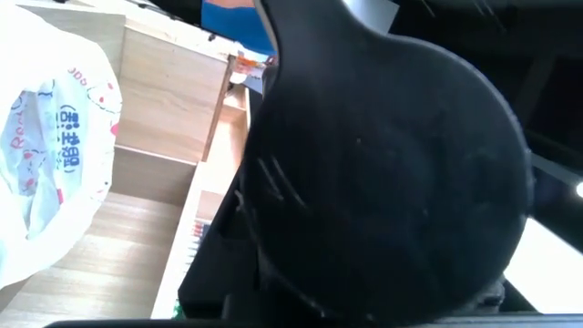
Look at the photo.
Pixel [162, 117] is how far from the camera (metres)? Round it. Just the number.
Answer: 0.79
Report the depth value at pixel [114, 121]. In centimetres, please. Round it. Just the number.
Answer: 49
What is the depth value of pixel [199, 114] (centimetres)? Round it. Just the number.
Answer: 80
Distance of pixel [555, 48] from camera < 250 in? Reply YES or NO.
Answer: YES.
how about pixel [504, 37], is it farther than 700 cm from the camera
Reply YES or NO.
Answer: NO.
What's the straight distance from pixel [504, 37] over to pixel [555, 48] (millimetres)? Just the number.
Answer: 679
